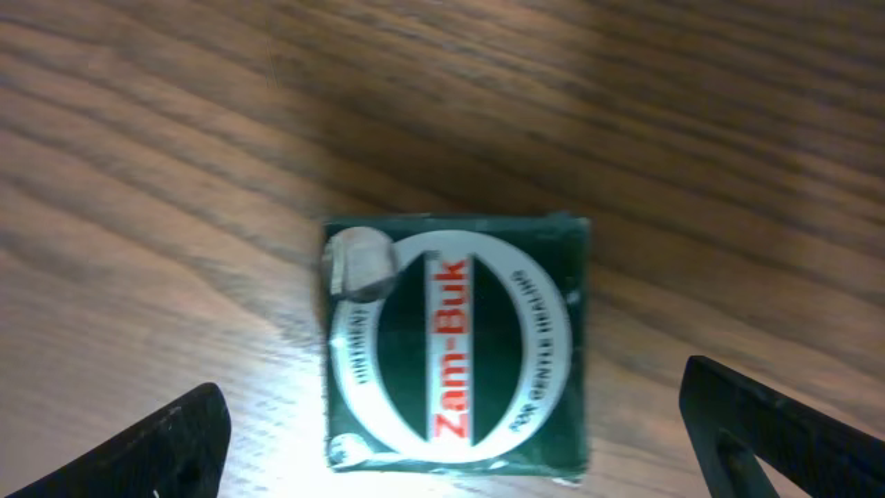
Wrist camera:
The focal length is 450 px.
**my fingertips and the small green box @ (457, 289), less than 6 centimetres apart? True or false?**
true

